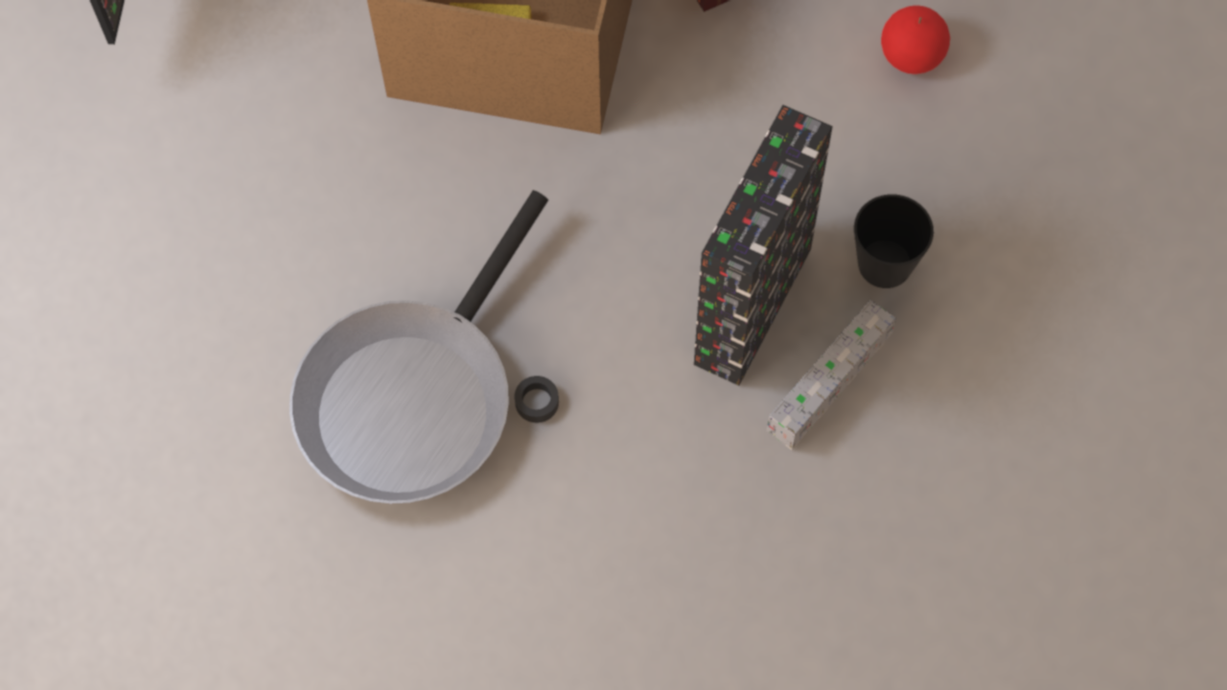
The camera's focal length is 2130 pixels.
Between the box near 760,244 and point 606,201, the nearer to the camera turns out to be the box near 760,244.
The box near 760,244 lies at a distance from the cup near 891,239 of about 36cm.
Between point 588,129 and point 742,195, the more distant from the lens is point 588,129.
